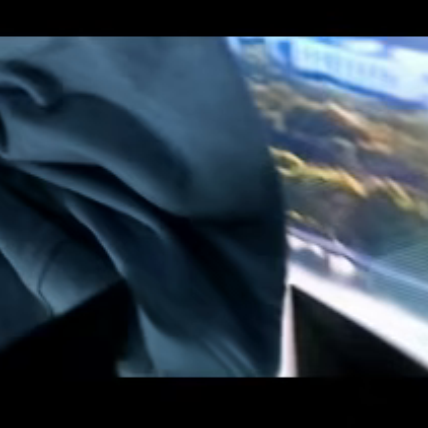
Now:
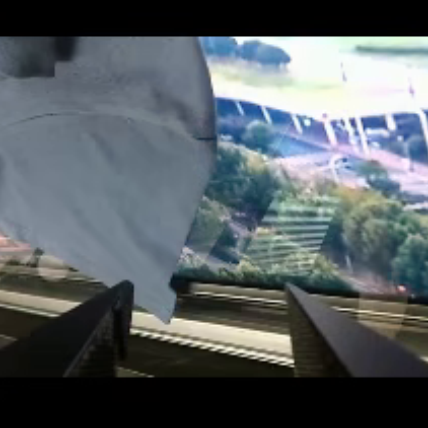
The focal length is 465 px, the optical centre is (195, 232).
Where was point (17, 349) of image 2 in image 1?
on the gripper
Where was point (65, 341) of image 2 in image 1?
on the gripper
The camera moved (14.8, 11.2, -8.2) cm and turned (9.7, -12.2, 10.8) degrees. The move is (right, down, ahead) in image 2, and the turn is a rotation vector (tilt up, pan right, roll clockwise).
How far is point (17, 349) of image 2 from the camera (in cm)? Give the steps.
Same point in image 1: it moves with the camera, so can't triangulate
Estimated depth: about 12.2 cm
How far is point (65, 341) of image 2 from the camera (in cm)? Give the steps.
Same point in image 1: it moves with the camera, so can't triangulate
Estimated depth: about 12.8 cm
